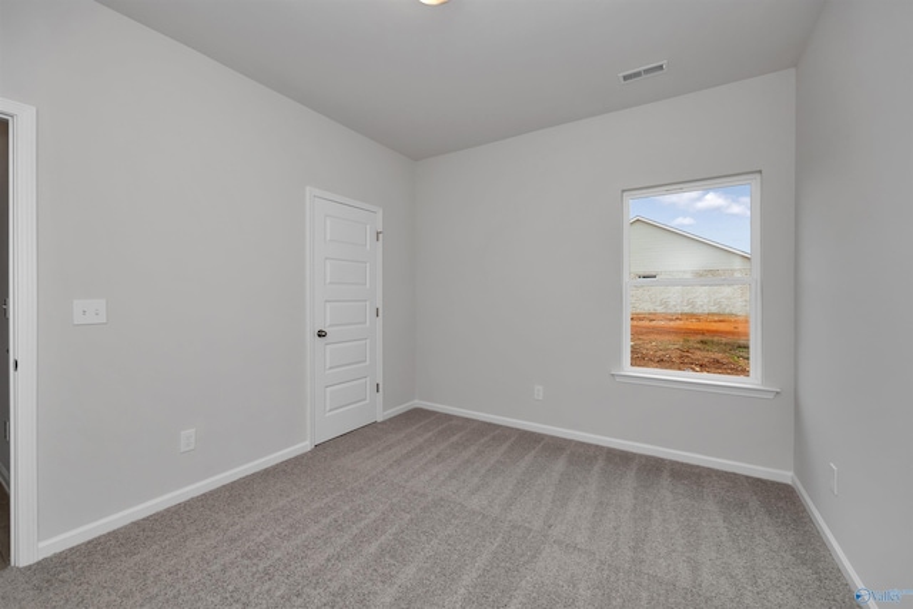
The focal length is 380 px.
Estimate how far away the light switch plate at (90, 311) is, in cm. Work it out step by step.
Endpoints: (72, 312), (107, 312)
Actual size ≈ 18.1 cm
Size in the image = 107 − 72 = 35 px
Distance = focal length × actual size ÷ size in the image = 380 × 18.1 ÷ 35 = 196.5 cm
